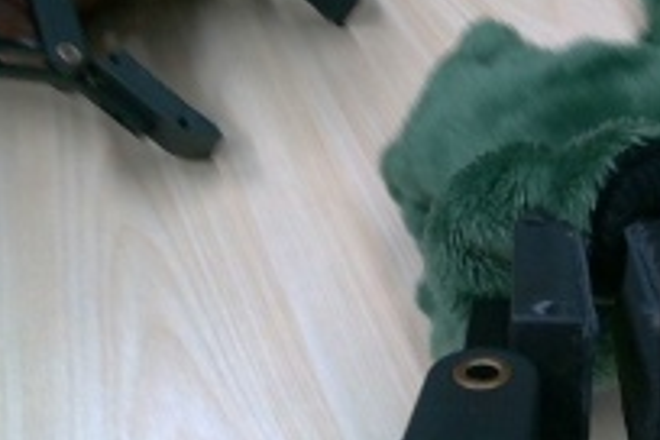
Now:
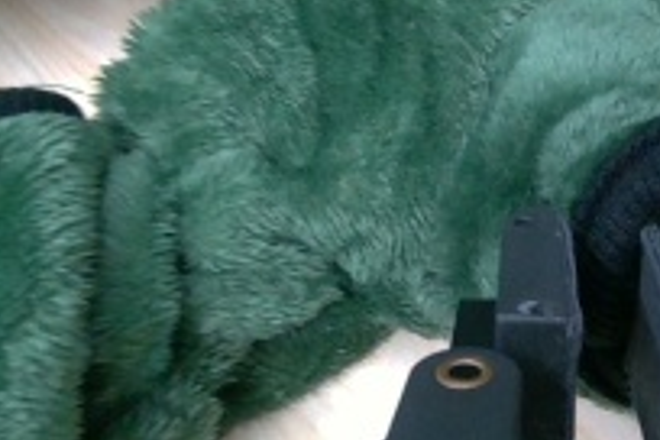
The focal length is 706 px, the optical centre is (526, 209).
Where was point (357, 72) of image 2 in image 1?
out of view
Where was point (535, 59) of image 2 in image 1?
out of view
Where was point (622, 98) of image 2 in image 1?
out of view
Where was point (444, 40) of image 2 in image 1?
out of view
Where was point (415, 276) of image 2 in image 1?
out of view
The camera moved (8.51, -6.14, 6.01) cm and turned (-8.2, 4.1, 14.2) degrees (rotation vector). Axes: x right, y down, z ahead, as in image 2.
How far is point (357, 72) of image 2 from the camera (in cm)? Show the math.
Match in image 1: out of view, so can't triangulate
Depth ≈ 13.3 cm
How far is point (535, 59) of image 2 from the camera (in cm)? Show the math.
Match in image 1: out of view, so can't triangulate
Depth ≈ 11.2 cm
